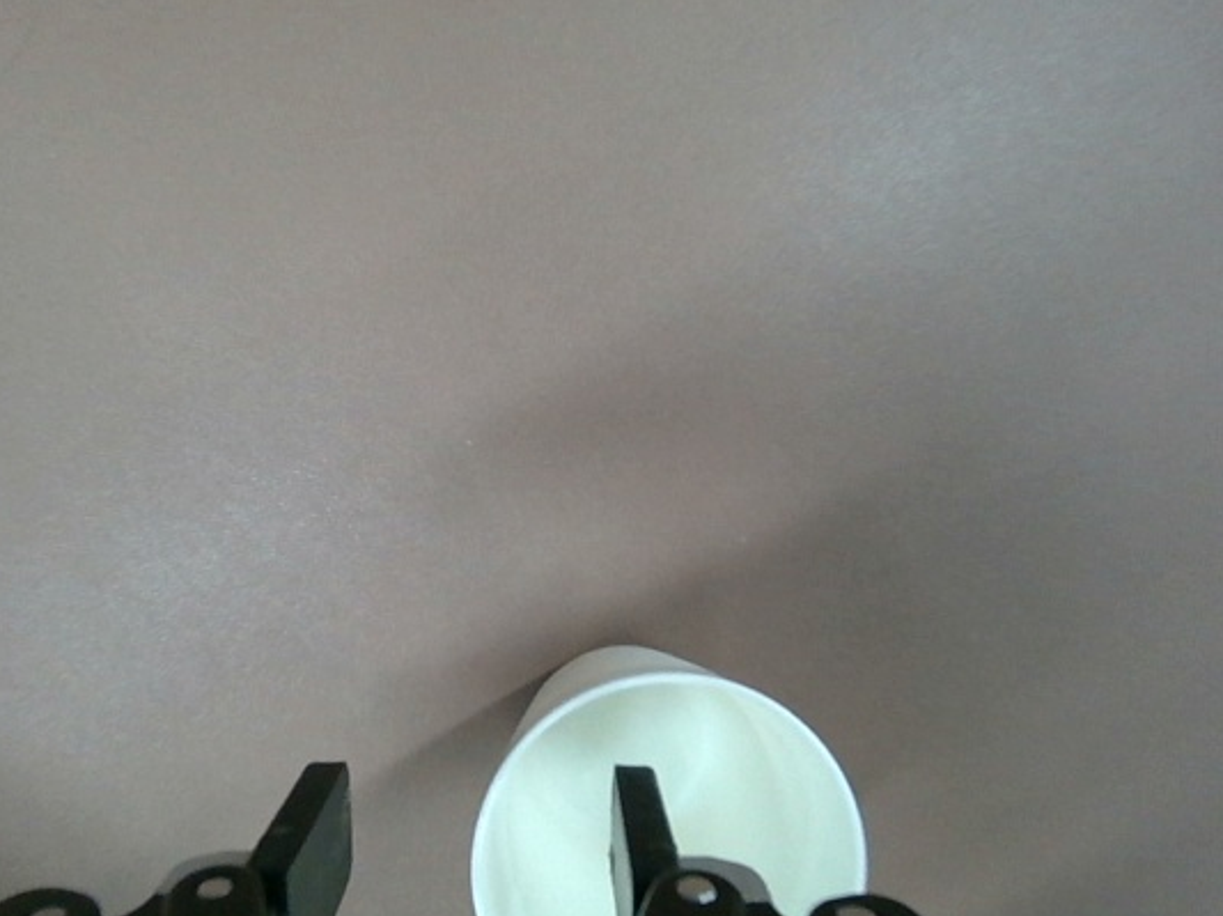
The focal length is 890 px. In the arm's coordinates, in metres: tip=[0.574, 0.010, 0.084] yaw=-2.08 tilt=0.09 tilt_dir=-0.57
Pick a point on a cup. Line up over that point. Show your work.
Cup: at (758, 795)
Where the gripper would land: (480, 823)
Offset right in the picture: about 0.066 m
Offset up in the picture: about -0.011 m, after correcting for the viewing angle (in raw pixels, the point is above the landing spot)
Picture right, in the arm's axes = (cos(yaw), sin(yaw)) = (cos(-2.08), sin(-2.08)) = (-0.487, -0.873)
Picture up, in the arm's axes = (-sin(yaw), cos(yaw)) = (0.873, -0.487)
Move = offset right * picture right + offset up * picture up = 0.066 * (-0.487, -0.873) + (-0.011) * (0.873, -0.487) = (-0.042, -0.052) m
New position = tip + move = (0.574, 0.010) + (-0.042, -0.052) = (0.532, -0.042) m
Length of the move = sqrt((-0.042)^2 + (-0.052)^2) = 0.067 m
Already lined up (within 0.02 m)? 0.067 >= 0.02, so no
